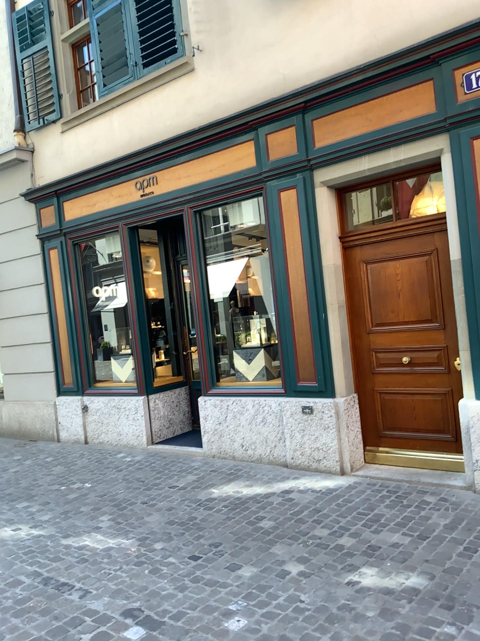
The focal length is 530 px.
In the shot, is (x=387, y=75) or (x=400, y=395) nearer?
(x=387, y=75)

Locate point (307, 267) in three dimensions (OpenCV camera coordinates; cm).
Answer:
(62, -47, 497)

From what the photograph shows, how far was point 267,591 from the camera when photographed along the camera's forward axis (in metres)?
3.03

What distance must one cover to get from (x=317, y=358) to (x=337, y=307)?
0.50 metres

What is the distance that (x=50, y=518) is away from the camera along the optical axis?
4.44 metres

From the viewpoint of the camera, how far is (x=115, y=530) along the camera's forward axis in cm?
406

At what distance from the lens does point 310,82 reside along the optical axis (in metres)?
4.73

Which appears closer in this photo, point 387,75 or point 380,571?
point 380,571

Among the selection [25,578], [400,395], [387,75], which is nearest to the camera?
[25,578]

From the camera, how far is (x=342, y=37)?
4.59 m

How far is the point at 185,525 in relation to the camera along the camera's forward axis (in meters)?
4.03

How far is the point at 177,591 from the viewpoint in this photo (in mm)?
3113

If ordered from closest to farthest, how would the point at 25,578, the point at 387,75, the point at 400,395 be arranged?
1. the point at 25,578
2. the point at 387,75
3. the point at 400,395

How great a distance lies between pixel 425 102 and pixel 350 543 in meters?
3.34

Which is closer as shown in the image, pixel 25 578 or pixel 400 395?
pixel 25 578

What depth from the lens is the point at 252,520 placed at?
4016 millimetres

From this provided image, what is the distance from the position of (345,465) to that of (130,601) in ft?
8.03

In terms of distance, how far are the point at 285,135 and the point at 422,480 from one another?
10.8 feet

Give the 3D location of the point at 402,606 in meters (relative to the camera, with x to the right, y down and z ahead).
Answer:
(0.84, 1.49, 2.77)

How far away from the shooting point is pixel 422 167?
14.2 feet

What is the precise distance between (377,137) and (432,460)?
9.23ft

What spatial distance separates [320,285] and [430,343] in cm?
109

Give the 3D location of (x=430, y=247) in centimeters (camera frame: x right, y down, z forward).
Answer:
(163, -61, 460)
